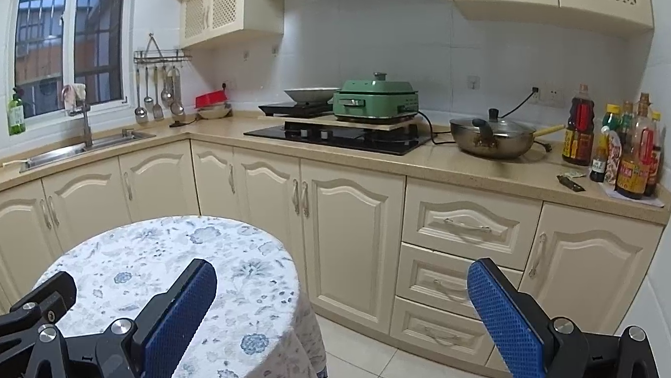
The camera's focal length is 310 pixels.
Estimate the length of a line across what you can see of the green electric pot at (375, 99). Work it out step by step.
Physical size: about 32.2 cm
Edges: (332, 97), (418, 95)
Size in the image = sqrt((418 - 332)^2 + (97 - 95)^2) = 86 px
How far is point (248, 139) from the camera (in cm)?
123.8
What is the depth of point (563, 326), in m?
0.065
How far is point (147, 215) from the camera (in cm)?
134.9
